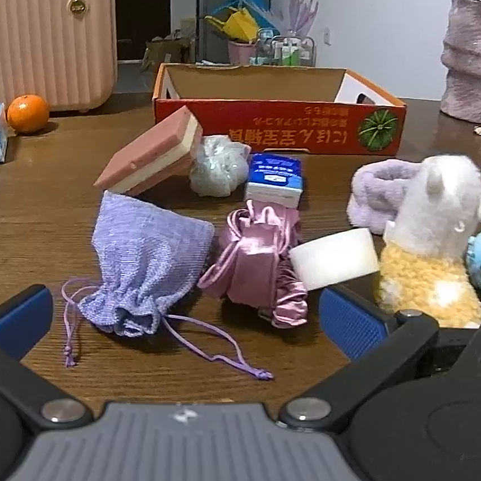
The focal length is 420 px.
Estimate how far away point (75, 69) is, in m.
0.62
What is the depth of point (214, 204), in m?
0.41
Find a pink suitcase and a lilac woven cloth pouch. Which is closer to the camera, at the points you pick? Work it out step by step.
Pink suitcase: pixel (10, 36), depth ≈ 58.8 cm
Lilac woven cloth pouch: pixel (154, 251), depth ≈ 28.2 cm
Depths: 28.2 < 58.8
Closer: lilac woven cloth pouch
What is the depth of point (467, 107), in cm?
67.6
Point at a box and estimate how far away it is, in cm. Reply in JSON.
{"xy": [266, 107], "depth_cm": 49.0}
